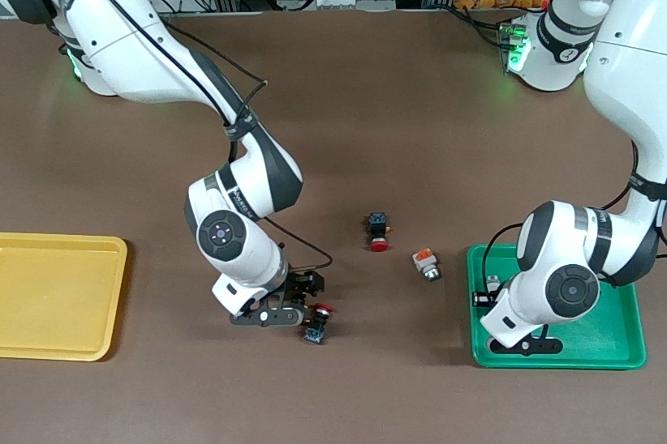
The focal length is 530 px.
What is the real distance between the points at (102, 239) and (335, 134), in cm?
56.5
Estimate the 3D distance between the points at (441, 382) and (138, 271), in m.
0.666
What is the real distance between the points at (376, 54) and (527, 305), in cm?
80.7
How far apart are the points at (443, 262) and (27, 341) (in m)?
0.867
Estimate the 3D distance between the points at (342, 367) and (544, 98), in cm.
79.8
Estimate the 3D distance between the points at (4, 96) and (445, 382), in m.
1.224
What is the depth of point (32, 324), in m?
1.090
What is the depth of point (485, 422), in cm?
100.7
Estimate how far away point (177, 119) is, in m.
1.256
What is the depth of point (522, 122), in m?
1.234
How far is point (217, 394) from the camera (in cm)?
103.6
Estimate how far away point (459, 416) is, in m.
1.012
